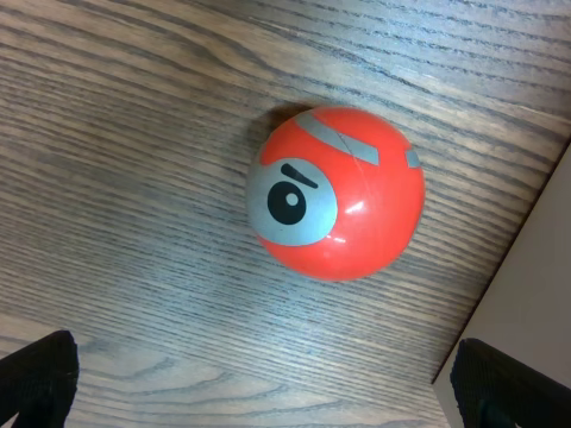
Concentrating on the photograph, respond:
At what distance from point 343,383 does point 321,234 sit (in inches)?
5.03

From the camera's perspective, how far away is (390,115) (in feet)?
0.505

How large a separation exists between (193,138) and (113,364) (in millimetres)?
129

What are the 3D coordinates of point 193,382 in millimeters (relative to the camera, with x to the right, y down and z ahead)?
(-49, 90, 203)

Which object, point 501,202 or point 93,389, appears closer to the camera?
point 501,202

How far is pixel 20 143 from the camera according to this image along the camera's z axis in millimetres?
155

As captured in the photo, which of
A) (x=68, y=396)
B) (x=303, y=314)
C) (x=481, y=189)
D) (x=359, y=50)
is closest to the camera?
(x=68, y=396)

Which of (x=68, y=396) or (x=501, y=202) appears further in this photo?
(x=501, y=202)

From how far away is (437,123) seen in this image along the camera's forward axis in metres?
0.155

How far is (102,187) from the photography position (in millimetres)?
162

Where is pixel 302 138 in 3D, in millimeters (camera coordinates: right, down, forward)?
(5, -22, 113)

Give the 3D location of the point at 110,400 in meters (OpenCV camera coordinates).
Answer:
(-0.097, 0.103, 0.207)

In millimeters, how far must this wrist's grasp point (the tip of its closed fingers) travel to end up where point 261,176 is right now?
51

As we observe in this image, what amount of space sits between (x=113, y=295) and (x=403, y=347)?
0.146m

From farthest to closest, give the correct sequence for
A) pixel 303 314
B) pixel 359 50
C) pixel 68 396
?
pixel 303 314
pixel 359 50
pixel 68 396

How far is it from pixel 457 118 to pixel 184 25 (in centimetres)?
11.0

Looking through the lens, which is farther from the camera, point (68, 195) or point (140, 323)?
point (140, 323)

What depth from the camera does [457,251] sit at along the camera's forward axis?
176 mm

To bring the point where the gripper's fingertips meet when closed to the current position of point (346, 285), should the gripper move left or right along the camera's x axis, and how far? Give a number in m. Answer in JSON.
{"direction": "right", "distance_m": 0.034}

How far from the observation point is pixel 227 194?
16.5 centimetres

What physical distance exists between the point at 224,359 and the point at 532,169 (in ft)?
0.546

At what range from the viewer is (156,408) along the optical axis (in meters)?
0.210

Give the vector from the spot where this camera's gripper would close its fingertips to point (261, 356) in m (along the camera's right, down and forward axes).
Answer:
(-0.007, 0.039, 0.102)

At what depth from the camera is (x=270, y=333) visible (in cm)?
19.2

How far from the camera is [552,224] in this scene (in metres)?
0.154

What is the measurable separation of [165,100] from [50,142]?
0.053m

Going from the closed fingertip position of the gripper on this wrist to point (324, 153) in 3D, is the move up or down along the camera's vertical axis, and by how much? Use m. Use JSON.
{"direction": "up", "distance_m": 0.051}
